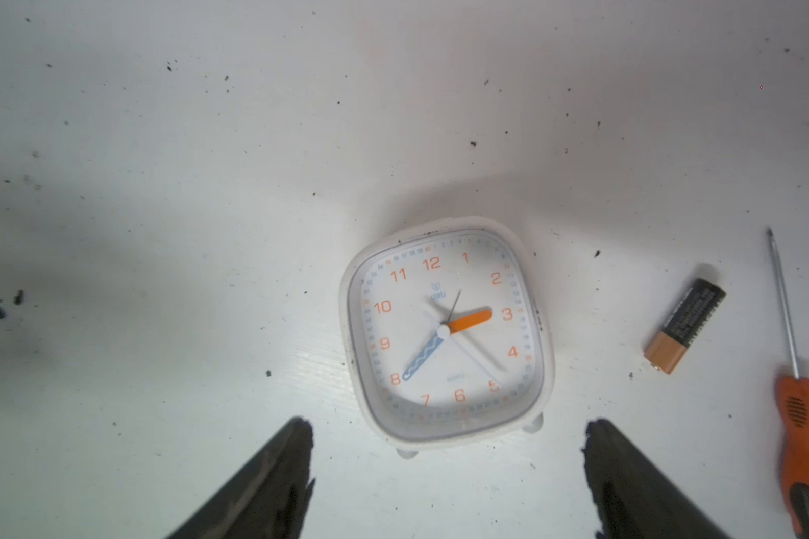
<question>Which direction and how far sideways to align the fingertips with the battery in centimeters? Format: JSON Count right as positive.</question>
<answer>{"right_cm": 12.1}</answer>
<question>How far forward is the alarm, measured from the fingertips along where the gripper points in centimeters? Format: JSON</question>
<answer>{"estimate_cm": 5.8}</answer>
<question>Need depth of the battery from the camera. I need it in centimeters. Format: JSON</question>
<answer>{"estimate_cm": 17.2}</answer>
